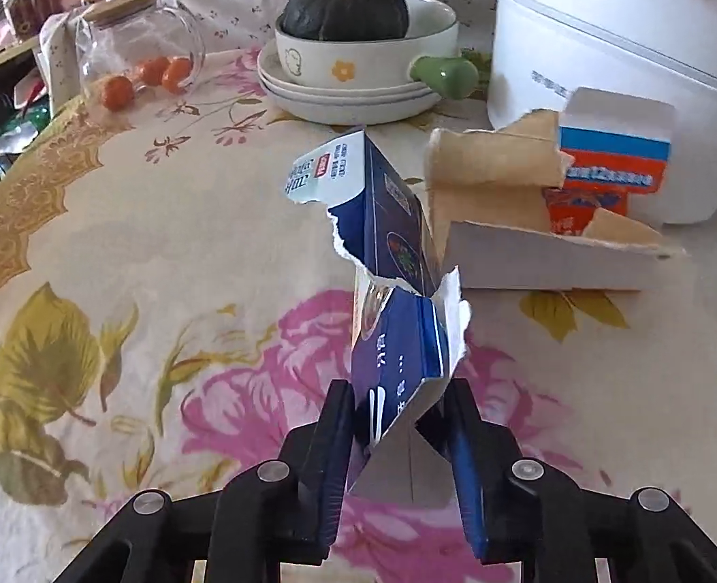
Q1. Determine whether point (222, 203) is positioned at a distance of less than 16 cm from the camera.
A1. no

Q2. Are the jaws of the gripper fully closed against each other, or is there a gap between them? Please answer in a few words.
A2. Partly open, with a gap

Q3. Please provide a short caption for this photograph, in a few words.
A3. Robot gripper at a torn blue box

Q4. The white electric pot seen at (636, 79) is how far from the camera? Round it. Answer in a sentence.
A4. From the viewpoint of this photo, the white electric pot seen at (636, 79) is 16 cm away.

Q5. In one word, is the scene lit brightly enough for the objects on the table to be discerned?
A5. Yes

